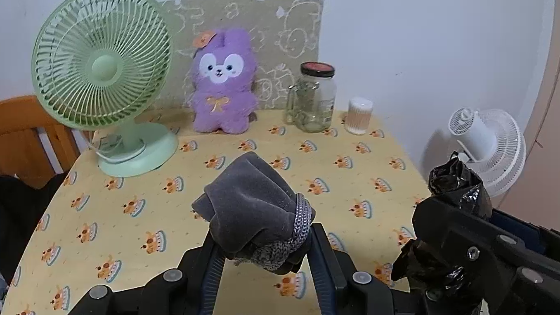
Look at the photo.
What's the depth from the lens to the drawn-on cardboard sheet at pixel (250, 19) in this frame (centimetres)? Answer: 49.0 cm
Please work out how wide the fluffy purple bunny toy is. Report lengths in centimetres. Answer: 12.5 cm
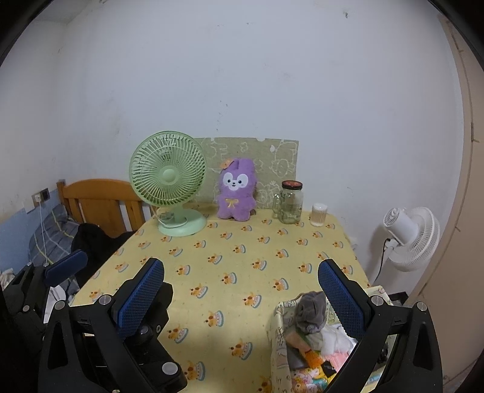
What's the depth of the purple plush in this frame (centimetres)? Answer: 62.8 cm
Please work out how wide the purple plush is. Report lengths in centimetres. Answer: 12.7 cm
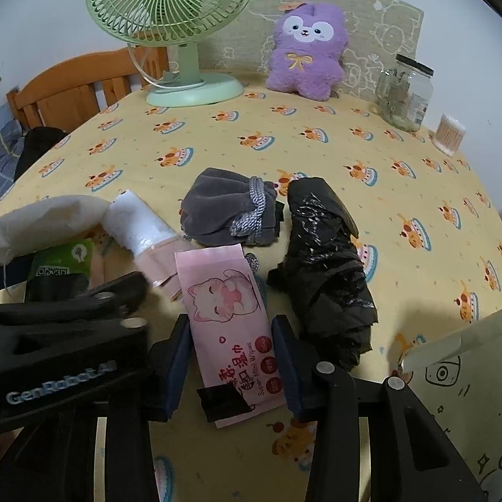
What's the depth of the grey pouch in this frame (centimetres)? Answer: 12.7 cm
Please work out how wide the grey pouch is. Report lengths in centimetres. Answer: 5.5 cm
